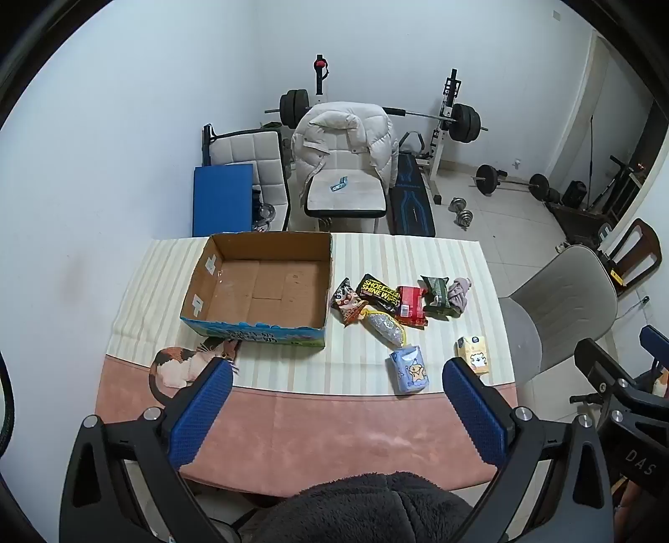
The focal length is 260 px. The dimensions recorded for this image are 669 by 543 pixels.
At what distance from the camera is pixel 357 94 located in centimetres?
164.0

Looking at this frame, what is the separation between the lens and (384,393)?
47.4 centimetres

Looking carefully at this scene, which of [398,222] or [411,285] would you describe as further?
[398,222]

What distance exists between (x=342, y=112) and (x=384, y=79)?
868mm

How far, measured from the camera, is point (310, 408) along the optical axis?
1.497 ft

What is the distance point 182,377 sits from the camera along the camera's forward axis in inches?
18.61

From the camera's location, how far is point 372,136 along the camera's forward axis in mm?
1199

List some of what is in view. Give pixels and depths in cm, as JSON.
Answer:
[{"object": "blue tissue pack", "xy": [411, 370], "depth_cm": 46.9}, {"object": "empty cardboard box", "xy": [259, 288], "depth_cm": 59.4}, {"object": "striped table cloth", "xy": [293, 372], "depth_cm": 49.7}]

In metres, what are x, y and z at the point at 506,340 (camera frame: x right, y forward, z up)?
(0.424, 0.525, -0.144)

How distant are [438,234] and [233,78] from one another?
174.3cm

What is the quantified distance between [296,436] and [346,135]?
1.377 m

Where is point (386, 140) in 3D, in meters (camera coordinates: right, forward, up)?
(0.270, 1.212, 0.768)

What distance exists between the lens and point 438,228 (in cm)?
173.5

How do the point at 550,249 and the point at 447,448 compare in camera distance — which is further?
the point at 550,249

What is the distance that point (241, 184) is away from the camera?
1013mm

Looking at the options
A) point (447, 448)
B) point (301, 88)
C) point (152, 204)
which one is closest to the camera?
point (447, 448)

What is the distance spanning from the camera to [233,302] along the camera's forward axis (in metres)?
0.572

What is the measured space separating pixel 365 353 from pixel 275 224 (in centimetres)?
83.4
